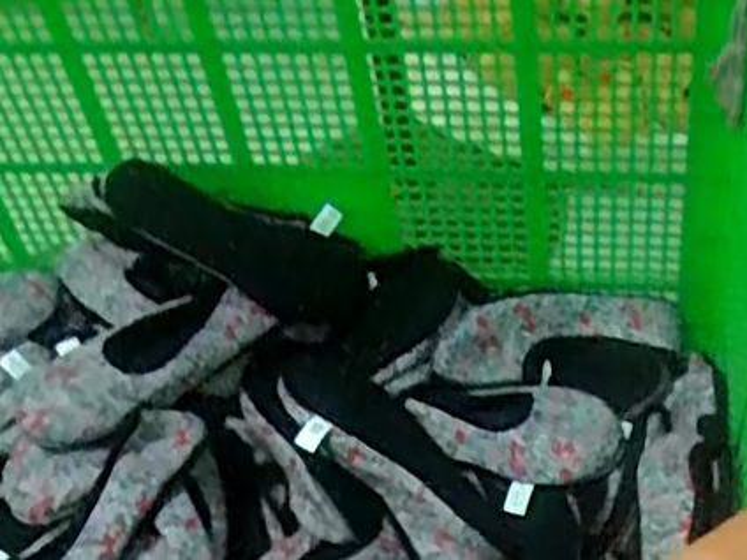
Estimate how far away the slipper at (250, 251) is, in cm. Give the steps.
Edges: (103, 192), (364, 302)
Actual size across the line of sight ~ 31.5 cm
Size in pixels = sqrt((364 - 103)**2 + (302 - 192)**2) = 283 px
Focal length ~ 1030 px
Distance from the camera = focal length * actual size / size in pixels = 1030 * 31.5 / 283 = 114.6 cm
